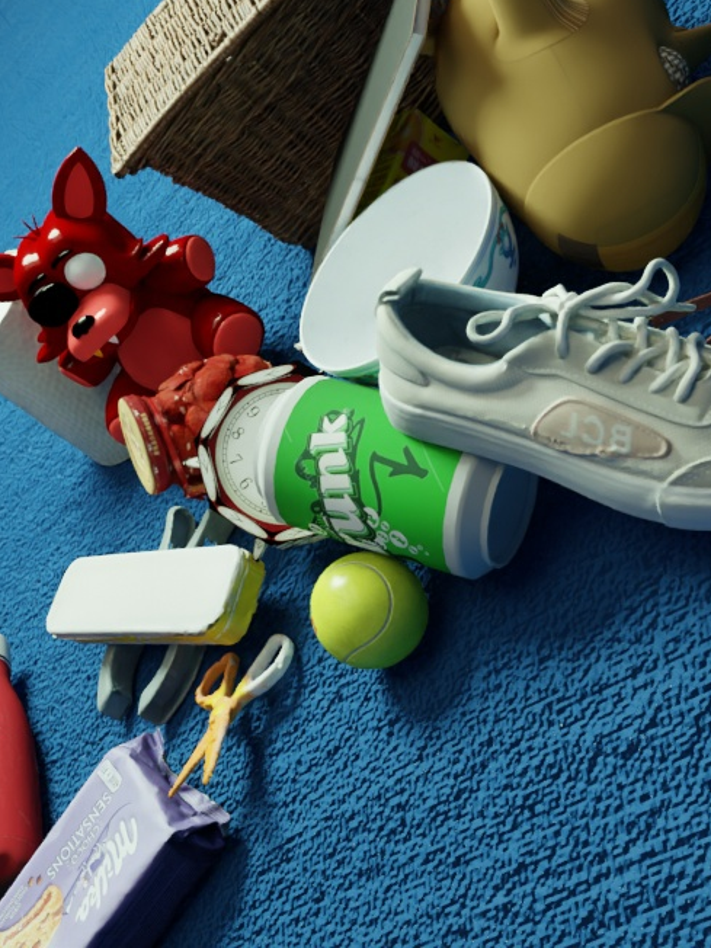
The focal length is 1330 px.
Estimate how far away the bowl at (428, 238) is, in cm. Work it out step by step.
Edges: (296, 345), (508, 213)
Physical size ≈ 14.6 cm
Apparent size = sqrt((508 - 296)^2 + (345 - 213)^2) = 250 px
Distance = focal length * physical size / apparent size = 1330 * 14.6 / 250 = 77.7 cm
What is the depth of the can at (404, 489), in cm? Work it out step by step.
Edges: (277, 437), (528, 523)
Physical size ≈ 14.5 cm
Apparent size = sqrt((528 - 277)^2 + (523 - 437)^2) = 265 px
Distance = focal length * physical size / apparent size = 1330 * 14.5 / 265 = 72.8 cm
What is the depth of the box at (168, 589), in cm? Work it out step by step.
Edges: (54, 595), (258, 594)
Physical size ≈ 13.9 cm
Apparent size = sqrt((258 - 54)^2 + (595 - 594)^2) = 204 px
Distance = focal length * physical size / apparent size = 1330 * 13.9 / 204 = 90.6 cm
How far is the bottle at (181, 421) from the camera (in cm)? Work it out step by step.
Edges: (268, 362), (147, 492)
Physical size ≈ 12.1 cm
Apparent size = sqrt((268 - 147)^2 + (492 - 362)^2) = 178 px
Distance = focal length * physical size / apparent size = 1330 * 12.1 / 178 = 90.4 cm
